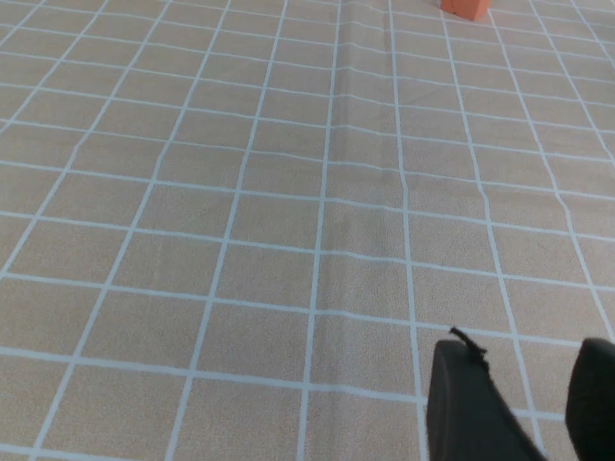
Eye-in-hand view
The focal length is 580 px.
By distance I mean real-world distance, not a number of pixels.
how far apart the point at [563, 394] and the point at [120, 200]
0.239 m
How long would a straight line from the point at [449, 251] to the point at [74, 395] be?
0.199 m
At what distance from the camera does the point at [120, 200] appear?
0.314 m
